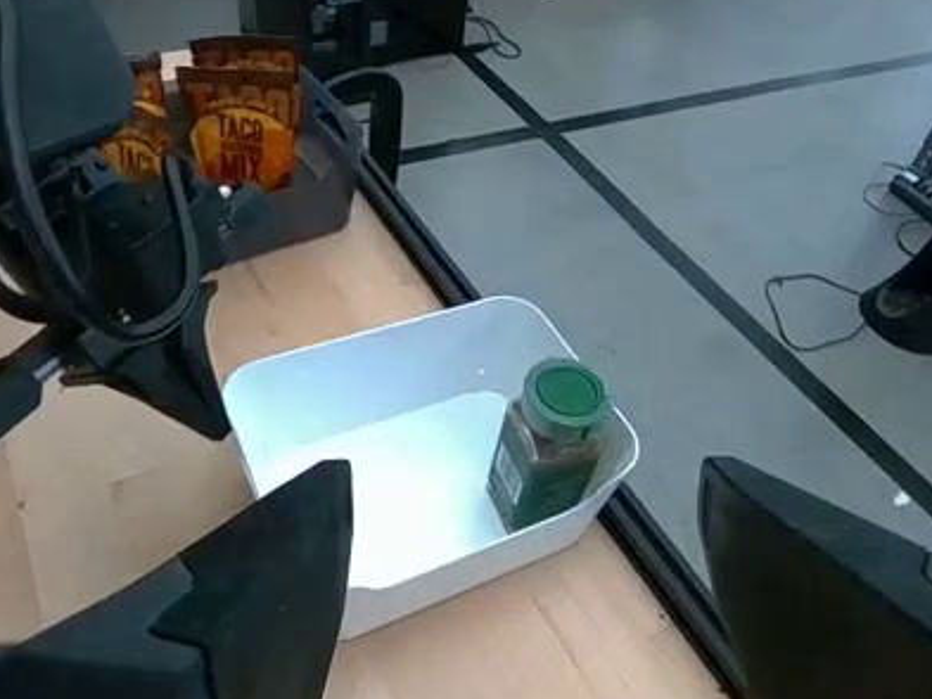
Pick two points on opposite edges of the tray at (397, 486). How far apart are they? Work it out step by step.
Physical size ~ 15.2 cm
Edge pixels: (385, 325), (492, 578)
Size in the image = sqrt((492 - 385)**2 + (578 - 325)**2) = 275 px
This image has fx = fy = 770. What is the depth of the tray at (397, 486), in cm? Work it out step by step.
Distance from the camera = focal length * physical size / size in the image = 770 * 15.2 / 275 = 42.6 cm
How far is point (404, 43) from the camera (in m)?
2.504
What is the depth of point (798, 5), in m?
3.229
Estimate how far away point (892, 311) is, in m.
1.857
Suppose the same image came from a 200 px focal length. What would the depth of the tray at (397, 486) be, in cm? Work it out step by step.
Distance from the camera = focal length * physical size / size in the image = 200 * 15.2 / 275 = 11.1 cm
